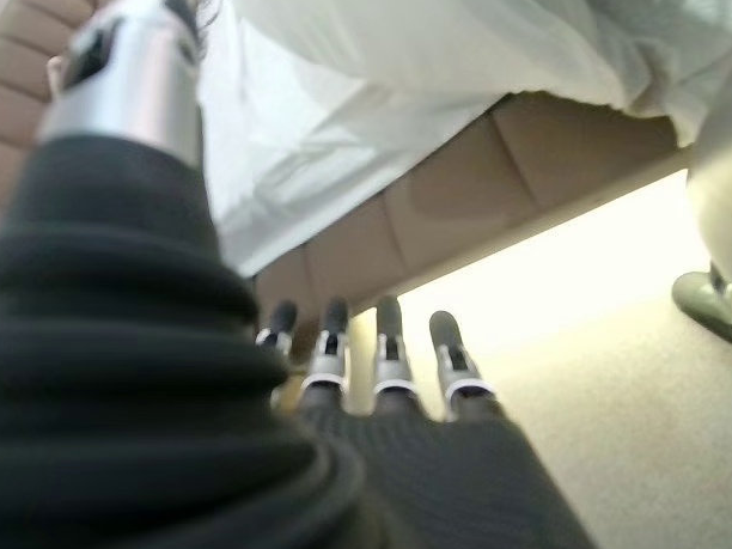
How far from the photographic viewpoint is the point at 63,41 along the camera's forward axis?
39.28 inches

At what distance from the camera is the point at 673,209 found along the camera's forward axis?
504 mm

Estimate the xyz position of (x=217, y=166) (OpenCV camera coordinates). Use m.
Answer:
(-0.273, -0.196, 0.634)

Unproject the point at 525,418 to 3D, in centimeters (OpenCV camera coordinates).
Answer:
(25.0, 22.8, 58.8)

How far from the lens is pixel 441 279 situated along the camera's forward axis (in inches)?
22.83

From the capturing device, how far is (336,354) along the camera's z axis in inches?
5.87

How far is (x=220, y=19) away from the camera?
2.341 ft

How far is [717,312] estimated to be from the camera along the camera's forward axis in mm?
465

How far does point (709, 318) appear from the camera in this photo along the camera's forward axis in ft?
1.559

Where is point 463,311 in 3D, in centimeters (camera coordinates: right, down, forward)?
(17.3, 6.8, 66.3)

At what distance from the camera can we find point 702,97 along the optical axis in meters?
0.343

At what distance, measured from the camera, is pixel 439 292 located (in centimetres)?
69.4
